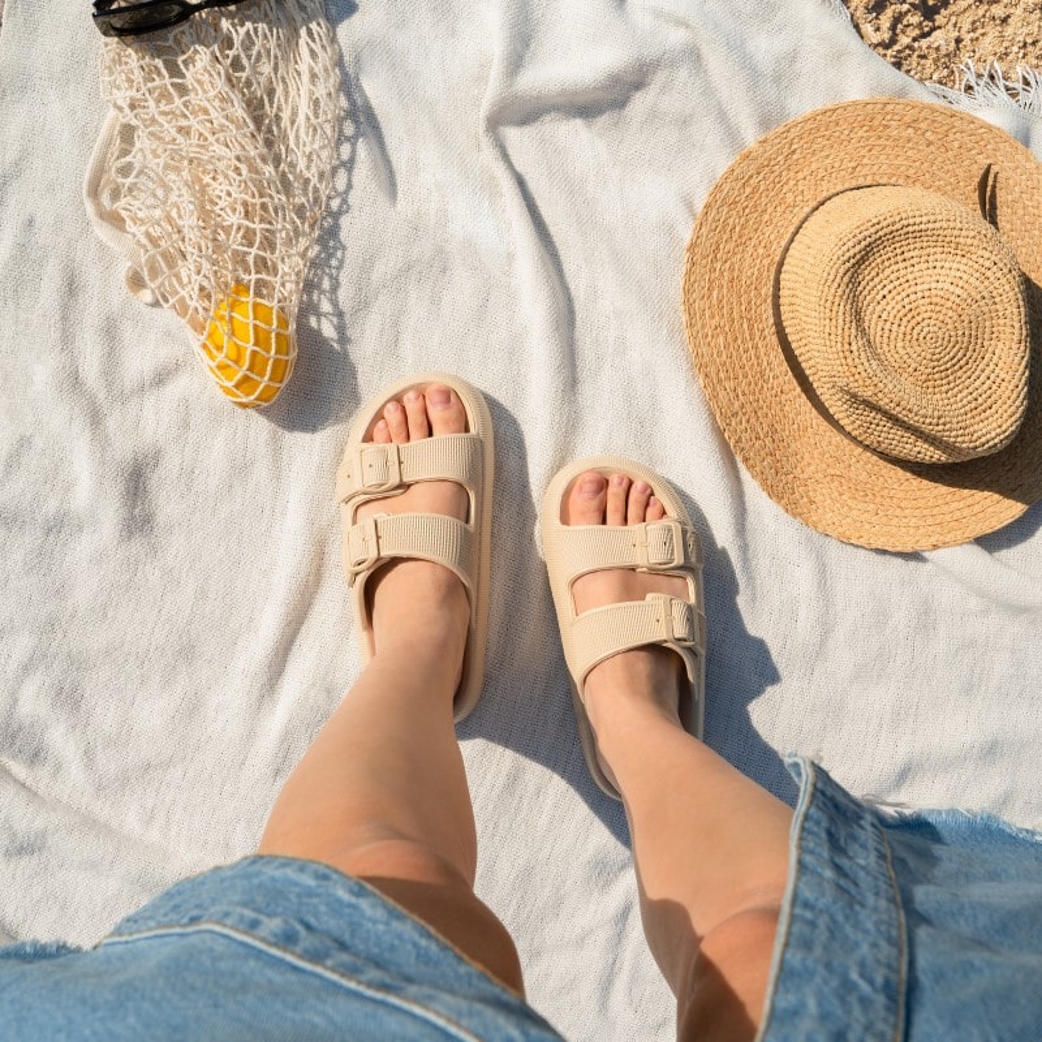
A ruler laid along the yellow lemon would read about 8.6 centimetres.
Measured end to end, the beige sandal at (x=422, y=529) is approximately 24.2 centimetres.
The width of the yellow lemon is 6.1 centimetres.
Side to side, the width of the woven hat crown is about 15.9 centimetres.
